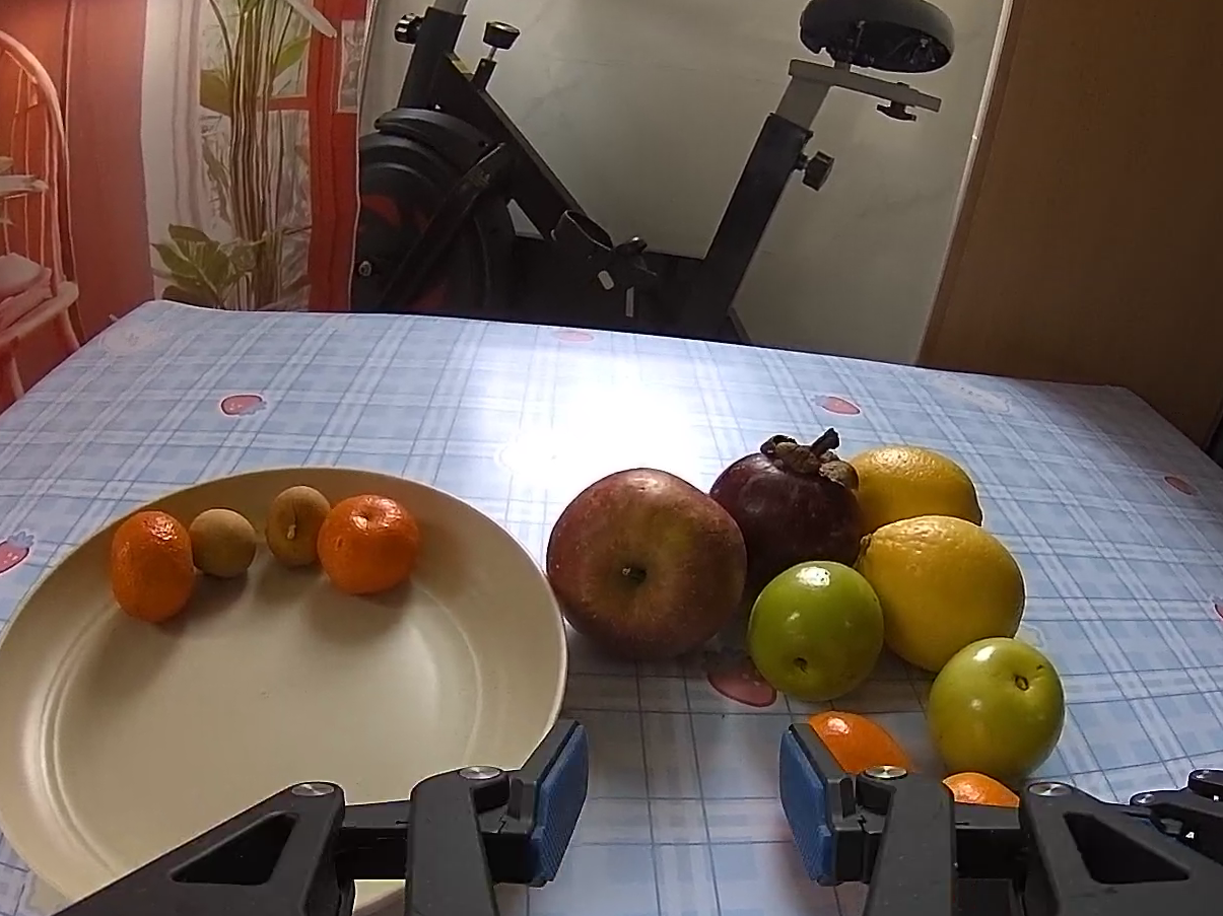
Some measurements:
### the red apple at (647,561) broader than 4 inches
no

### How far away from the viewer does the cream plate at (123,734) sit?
7.3 inches

